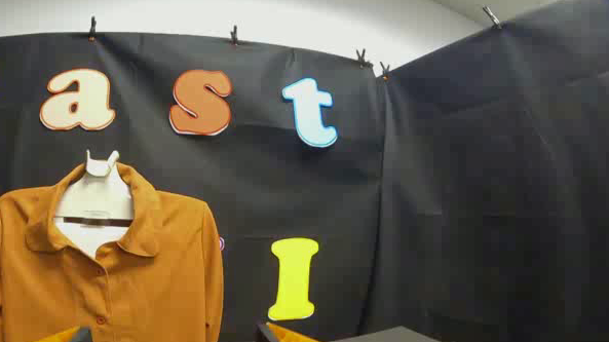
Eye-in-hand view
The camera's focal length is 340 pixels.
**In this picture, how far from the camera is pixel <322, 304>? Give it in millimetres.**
1088

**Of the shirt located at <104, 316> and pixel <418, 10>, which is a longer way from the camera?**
pixel <418, 10>

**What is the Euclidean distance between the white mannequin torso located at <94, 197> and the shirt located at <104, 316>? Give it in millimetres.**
233

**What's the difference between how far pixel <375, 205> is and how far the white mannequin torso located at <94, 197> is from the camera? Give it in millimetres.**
771

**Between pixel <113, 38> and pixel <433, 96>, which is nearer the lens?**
pixel <113, 38>

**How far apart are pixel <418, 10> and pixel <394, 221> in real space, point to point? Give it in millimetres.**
1597

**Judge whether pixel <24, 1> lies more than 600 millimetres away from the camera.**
yes

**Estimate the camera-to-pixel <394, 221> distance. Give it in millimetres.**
1218

